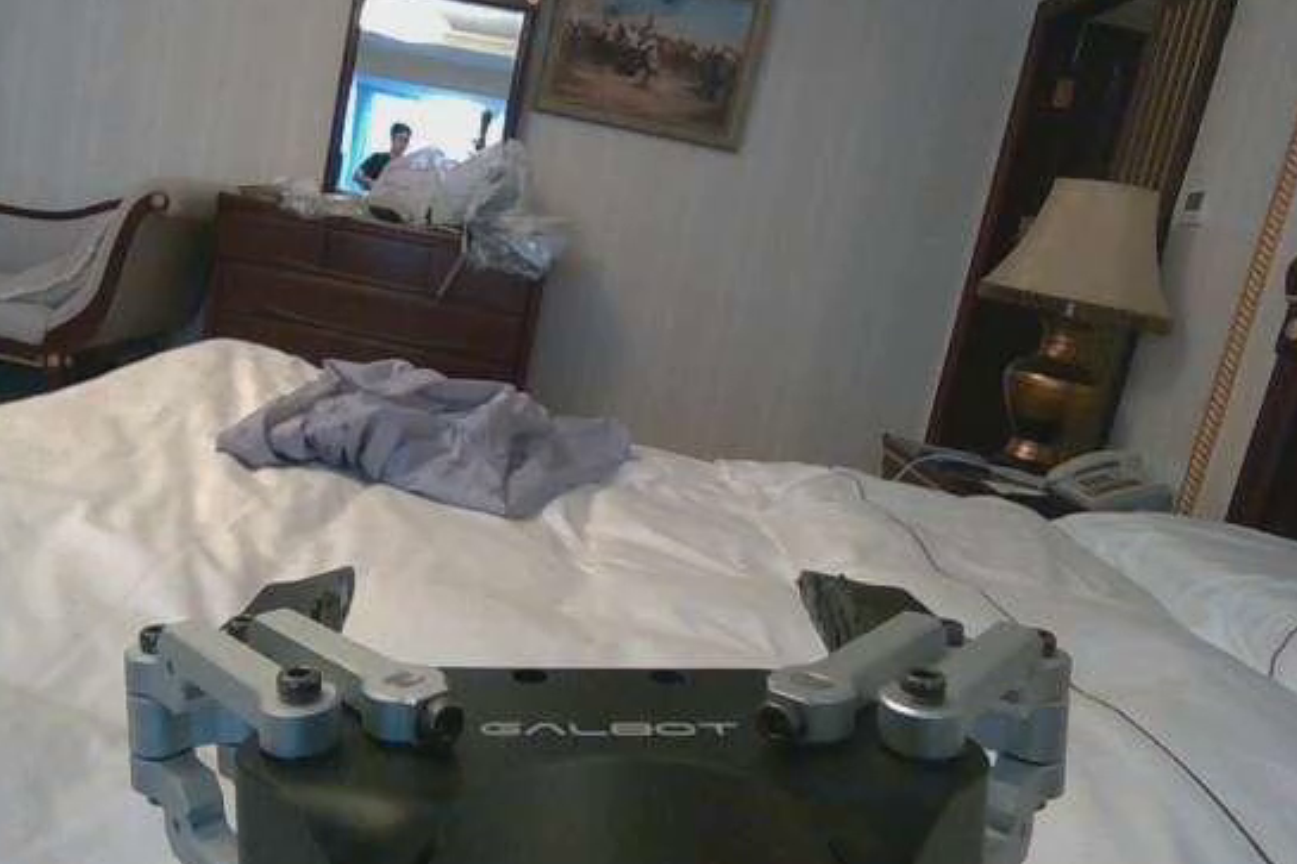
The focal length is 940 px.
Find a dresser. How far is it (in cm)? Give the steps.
Pixel: (317, 289)
Edge pixels: (215, 267), (533, 322)
Apparent size = √((533 − 215)² + (322 − 267)²) = 323 px
Actual size ≈ 112.8 cm
Distance from the camera = focal length × actual size / apparent size = 940 × 112.8 / 323 = 328.3 cm
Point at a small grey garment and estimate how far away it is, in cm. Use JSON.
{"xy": [472, 443], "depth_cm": 124.1}
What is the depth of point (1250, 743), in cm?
71.8
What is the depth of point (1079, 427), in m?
2.33
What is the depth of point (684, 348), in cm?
368.8
